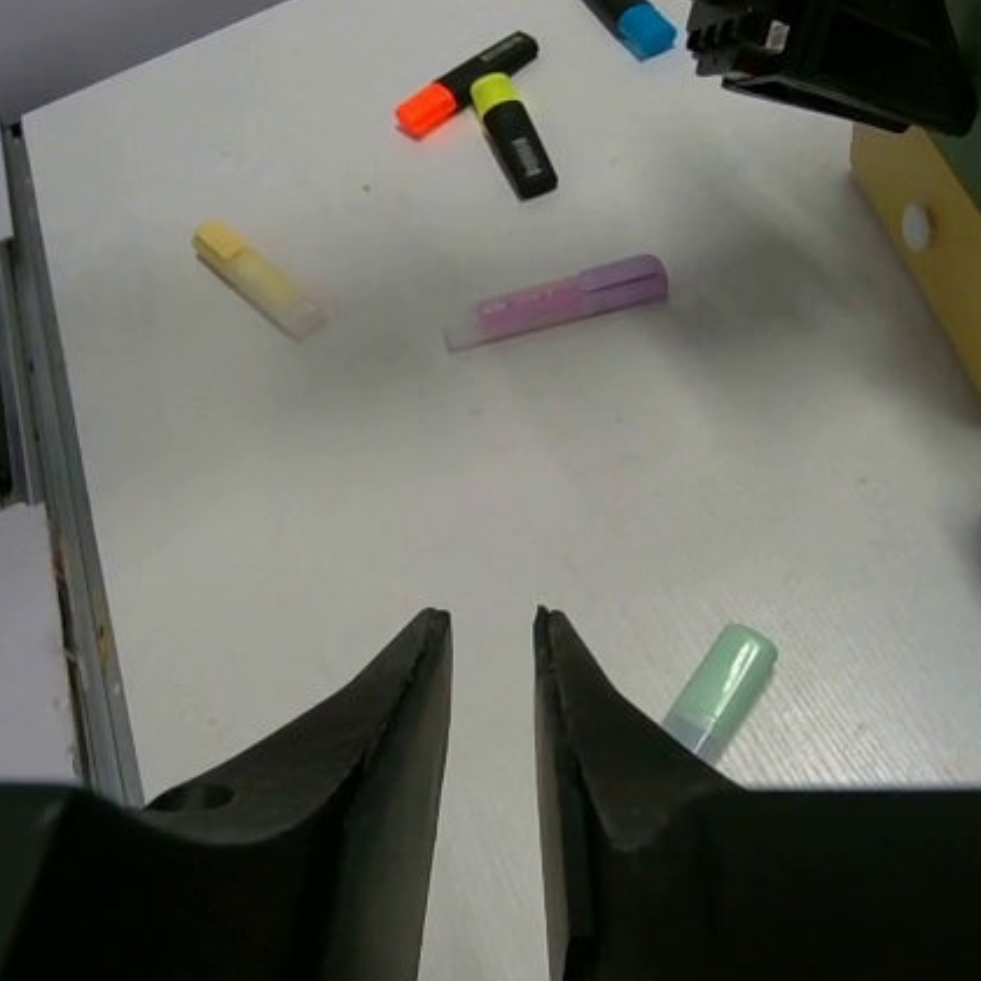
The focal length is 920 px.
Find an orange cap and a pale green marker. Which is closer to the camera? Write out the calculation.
Orange cap: at (428, 108), depth ≈ 57.7 cm
Pale green marker: at (729, 678), depth ≈ 35.4 cm
Compare the depths: 35.4 < 57.7
Closer to the camera: pale green marker
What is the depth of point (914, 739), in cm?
34.6
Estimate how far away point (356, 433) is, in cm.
47.1
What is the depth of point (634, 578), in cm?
40.1
